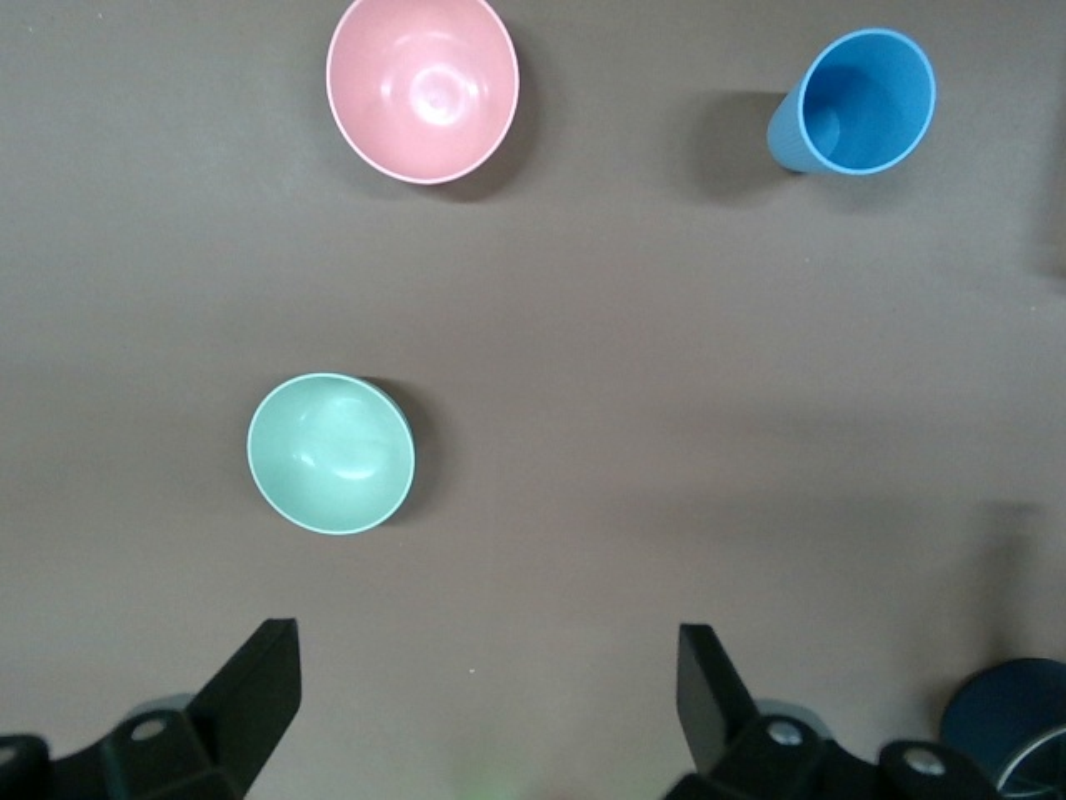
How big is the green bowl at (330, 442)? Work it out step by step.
Actual span: about 13.3 cm
Opposite edges: (249, 454), (413, 454)
Span in the image = 413 - 249 = 164 px
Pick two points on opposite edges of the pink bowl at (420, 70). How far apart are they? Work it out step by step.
Actual span: about 13.6 cm
Opposite edges: (327, 91), (517, 91)
Span in the image = 517 - 327 = 190 px
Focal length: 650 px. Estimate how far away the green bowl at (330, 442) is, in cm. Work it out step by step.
Distance = focal length * actual span / span in the image = 650 * 13.3 / 164 = 52.7 cm
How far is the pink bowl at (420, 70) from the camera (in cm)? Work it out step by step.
Distance = focal length * actual span / span in the image = 650 * 13.6 / 190 = 46.5 cm
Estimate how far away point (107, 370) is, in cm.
56.2
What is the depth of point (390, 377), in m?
0.56
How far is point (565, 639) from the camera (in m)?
0.60
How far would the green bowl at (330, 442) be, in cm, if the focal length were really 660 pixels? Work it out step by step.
Distance = focal length * actual span / span in the image = 660 * 13.3 / 164 = 53.5 cm
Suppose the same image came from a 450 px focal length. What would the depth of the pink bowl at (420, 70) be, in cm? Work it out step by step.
Distance = focal length * actual span / span in the image = 450 * 13.6 / 190 = 32.2 cm
